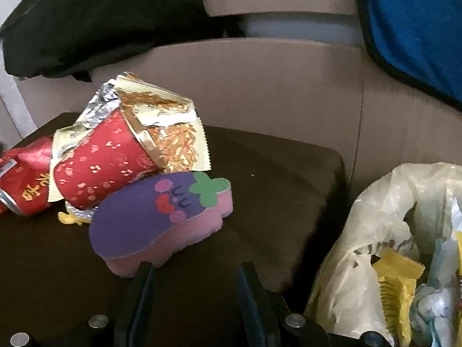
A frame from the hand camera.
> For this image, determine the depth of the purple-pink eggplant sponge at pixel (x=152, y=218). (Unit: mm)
The purple-pink eggplant sponge at pixel (x=152, y=218) sits about 188 millimetres away.
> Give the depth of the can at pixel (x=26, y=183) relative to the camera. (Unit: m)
I'd say 0.254 metres.
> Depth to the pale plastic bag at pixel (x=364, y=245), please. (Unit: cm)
Around 13.8 centimetres.
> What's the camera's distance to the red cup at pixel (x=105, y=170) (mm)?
Roughly 198 millimetres.
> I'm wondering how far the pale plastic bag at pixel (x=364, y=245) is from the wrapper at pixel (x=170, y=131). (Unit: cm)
The distance is about 19.0 centimetres.
